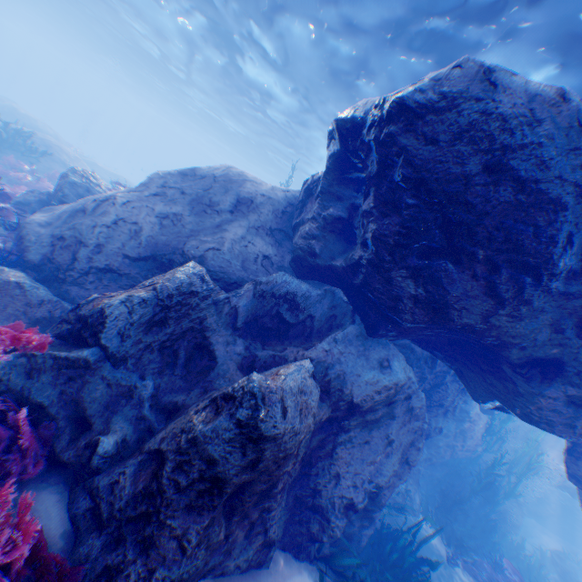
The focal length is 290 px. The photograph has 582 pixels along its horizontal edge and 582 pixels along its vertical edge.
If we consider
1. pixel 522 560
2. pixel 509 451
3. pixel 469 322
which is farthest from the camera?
pixel 509 451

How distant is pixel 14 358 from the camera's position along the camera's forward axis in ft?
10.7

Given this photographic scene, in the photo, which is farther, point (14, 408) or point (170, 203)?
point (170, 203)

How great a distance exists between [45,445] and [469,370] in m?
6.62

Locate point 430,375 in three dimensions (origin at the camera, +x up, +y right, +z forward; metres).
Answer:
(-2.17, 3.61, 7.52)

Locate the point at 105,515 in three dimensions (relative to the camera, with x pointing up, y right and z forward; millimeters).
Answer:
(-2251, -1867, 2922)

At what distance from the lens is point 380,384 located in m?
5.00

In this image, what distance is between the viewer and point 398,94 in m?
3.80

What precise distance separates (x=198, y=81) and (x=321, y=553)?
1211 inches

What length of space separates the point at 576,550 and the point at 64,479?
2377 cm

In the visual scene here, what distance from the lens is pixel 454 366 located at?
598cm

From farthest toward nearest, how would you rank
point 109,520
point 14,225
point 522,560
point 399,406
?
1. point 522,560
2. point 14,225
3. point 399,406
4. point 109,520

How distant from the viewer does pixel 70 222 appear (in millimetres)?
6625

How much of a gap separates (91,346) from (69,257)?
9.75 ft

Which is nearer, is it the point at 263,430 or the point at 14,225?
the point at 263,430

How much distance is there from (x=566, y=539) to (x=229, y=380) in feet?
74.1

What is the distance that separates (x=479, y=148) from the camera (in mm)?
3488

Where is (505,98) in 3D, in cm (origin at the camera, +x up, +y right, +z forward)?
(224, 249, 339)

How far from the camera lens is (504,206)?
3613 mm

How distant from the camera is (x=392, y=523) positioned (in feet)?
24.9

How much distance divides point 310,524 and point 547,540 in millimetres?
19046

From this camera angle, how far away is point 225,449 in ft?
9.78
